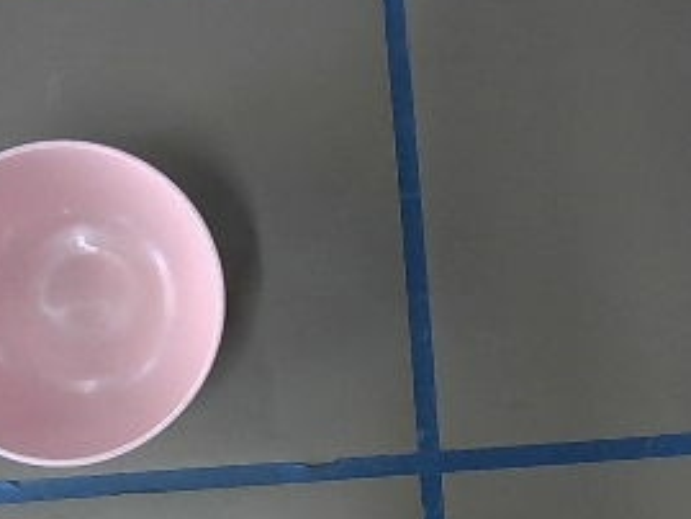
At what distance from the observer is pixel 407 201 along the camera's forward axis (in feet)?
1.794

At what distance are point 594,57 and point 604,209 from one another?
70 millimetres

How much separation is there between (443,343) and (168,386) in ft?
0.417

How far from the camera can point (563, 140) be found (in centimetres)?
55.0

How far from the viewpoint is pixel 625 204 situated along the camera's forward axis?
0.550m

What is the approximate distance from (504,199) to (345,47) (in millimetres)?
101

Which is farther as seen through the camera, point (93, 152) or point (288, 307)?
point (288, 307)

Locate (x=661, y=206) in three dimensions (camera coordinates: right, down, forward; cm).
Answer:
(14.3, -2.4, 55.0)

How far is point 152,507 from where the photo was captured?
53.5 cm

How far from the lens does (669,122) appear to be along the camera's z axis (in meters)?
0.552

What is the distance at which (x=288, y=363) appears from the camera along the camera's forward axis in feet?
1.774

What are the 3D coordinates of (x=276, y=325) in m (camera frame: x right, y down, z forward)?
(-0.032, 0.030, 0.541)

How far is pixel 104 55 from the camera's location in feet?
1.794

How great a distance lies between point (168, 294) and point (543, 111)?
19.0cm

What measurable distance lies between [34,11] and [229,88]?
0.320ft

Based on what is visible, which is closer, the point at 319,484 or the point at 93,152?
the point at 93,152

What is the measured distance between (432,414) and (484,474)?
35 millimetres

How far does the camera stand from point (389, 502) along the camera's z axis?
21.17 inches

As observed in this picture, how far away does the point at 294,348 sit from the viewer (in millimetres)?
541

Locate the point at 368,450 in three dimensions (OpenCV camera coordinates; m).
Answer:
(0.010, 0.087, 0.539)
